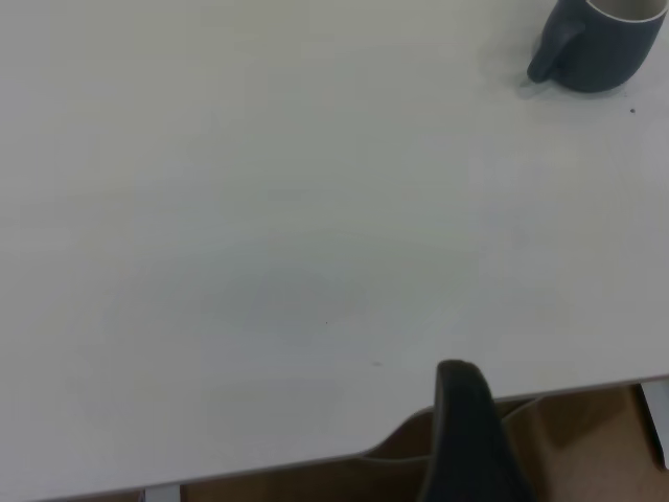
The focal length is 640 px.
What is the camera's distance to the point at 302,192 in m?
0.551

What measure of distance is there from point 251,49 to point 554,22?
27.6 cm

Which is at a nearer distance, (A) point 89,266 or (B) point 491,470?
(B) point 491,470

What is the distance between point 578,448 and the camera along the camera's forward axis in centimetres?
130.2

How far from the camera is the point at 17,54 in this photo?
0.595 m

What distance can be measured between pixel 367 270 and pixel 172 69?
0.877 ft

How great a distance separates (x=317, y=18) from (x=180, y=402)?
15.39 inches

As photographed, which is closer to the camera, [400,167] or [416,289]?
[416,289]

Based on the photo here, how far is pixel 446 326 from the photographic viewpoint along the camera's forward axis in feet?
1.662

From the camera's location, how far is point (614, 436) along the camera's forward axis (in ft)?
4.318

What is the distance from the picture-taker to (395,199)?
1.816 feet

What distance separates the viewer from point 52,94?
579mm

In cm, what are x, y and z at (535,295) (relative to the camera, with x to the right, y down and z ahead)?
(15.8, 3.0, 52.2)

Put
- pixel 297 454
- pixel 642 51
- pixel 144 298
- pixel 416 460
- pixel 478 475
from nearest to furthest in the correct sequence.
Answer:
pixel 478 475
pixel 297 454
pixel 144 298
pixel 642 51
pixel 416 460

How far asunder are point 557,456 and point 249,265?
3.292 feet

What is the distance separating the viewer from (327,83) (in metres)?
0.602

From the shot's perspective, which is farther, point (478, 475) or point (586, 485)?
point (586, 485)

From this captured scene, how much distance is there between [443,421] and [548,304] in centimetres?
44.6

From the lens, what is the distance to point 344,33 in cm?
62.8

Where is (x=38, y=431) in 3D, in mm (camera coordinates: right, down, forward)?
(-214, 122, 457)

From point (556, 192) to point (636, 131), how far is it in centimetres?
10.8

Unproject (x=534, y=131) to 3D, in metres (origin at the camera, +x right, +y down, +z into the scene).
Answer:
(0.177, -0.117, 0.592)

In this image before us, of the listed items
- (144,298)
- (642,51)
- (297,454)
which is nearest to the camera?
(297,454)
